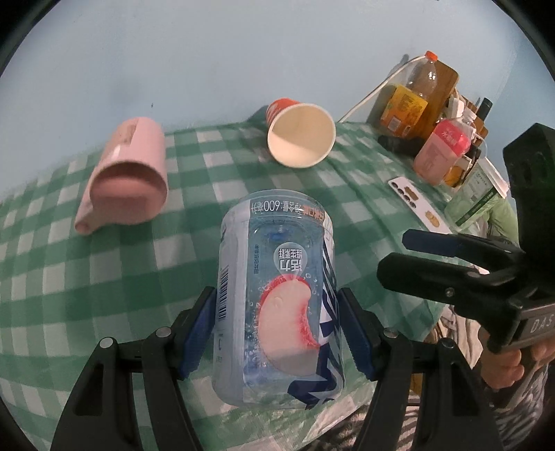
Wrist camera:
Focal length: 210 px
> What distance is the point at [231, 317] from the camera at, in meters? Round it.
0.09 meters
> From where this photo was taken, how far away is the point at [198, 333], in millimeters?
81 millimeters
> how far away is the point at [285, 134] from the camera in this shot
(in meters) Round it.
0.29 meters
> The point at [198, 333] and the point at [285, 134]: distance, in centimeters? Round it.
28 centimeters
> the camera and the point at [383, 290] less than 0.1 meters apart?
nope
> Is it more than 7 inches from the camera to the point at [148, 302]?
nope
